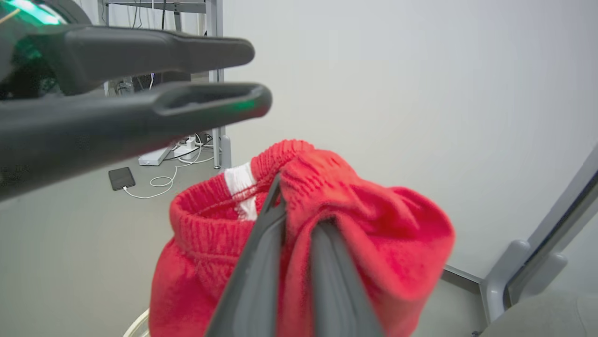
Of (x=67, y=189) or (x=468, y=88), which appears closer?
(x=468, y=88)

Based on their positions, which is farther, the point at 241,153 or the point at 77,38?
the point at 241,153

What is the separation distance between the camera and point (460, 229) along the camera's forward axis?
59.1 centimetres

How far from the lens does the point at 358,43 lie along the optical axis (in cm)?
54.9

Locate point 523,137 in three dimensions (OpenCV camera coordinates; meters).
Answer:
(0.480, -0.063, 0.460)

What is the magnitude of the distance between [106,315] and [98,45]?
0.696m

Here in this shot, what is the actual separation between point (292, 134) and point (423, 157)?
38.2 centimetres

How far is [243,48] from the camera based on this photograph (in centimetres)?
9.0

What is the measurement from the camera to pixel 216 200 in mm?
107

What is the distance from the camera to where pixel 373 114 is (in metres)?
0.595

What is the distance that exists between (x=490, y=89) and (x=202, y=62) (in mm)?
589

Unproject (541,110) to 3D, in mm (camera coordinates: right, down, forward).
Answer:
(491, -114, 429)

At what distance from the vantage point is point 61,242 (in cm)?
66.8

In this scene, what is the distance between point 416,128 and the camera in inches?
21.94

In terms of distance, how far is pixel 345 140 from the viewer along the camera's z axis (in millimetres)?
660

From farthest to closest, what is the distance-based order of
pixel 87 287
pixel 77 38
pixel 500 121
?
pixel 87 287 → pixel 500 121 → pixel 77 38

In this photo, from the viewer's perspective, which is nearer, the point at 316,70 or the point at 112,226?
the point at 316,70

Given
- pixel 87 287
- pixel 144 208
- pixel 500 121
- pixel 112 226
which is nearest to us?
pixel 500 121

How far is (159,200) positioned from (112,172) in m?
0.331

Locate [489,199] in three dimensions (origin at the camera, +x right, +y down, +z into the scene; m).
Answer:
(0.467, 0.078, 0.535)

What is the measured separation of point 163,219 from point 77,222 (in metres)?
0.276

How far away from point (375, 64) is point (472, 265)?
60.4 centimetres

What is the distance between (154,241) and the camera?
2.343 feet
